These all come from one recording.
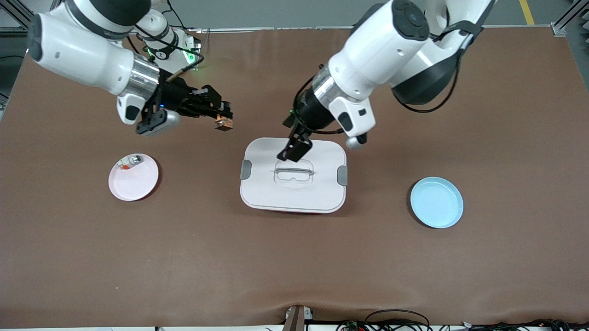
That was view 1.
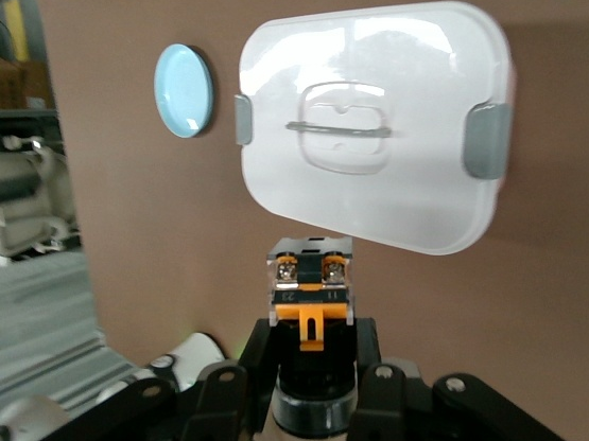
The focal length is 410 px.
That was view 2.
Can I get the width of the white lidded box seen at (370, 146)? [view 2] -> approx. 9.5 inches
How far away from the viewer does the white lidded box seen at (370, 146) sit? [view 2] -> approx. 17.2 inches
